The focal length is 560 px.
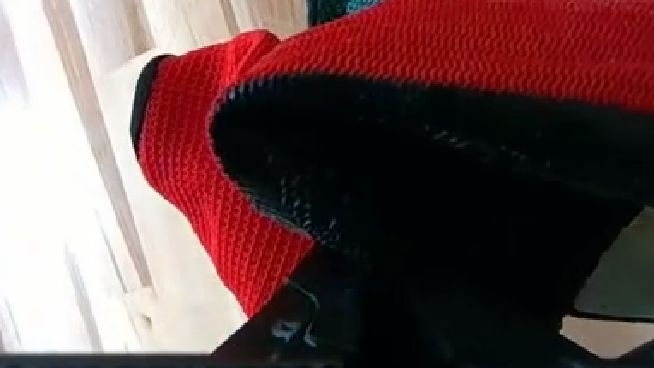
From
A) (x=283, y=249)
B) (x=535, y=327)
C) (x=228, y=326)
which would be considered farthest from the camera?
(x=228, y=326)

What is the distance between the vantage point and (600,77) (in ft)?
0.266

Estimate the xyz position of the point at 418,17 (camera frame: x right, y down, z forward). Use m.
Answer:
(0.014, -0.026, 0.085)

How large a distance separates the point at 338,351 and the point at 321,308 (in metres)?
0.010

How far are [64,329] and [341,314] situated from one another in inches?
12.00

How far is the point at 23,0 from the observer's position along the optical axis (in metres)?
0.325

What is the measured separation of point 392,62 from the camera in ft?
0.261

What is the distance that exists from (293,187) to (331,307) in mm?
22

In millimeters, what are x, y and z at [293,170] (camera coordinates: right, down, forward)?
(-5, -2, 86)

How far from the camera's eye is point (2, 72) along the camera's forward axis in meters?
0.333

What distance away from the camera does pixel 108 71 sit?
0.303 meters

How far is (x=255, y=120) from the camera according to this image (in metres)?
0.084

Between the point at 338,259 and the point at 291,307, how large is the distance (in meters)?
0.017

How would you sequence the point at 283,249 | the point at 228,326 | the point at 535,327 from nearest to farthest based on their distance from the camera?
1. the point at 535,327
2. the point at 283,249
3. the point at 228,326

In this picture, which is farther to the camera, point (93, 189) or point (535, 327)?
point (93, 189)

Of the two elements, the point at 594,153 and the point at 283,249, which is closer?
the point at 594,153

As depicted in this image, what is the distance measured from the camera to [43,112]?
322 mm

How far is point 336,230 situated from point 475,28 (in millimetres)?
37

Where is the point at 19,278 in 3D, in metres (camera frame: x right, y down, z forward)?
(-0.186, 0.057, 0.333)

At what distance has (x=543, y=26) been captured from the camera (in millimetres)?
85

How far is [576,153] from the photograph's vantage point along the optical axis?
3.17 inches

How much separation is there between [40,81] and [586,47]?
320 mm

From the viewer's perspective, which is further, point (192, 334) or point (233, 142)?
point (192, 334)
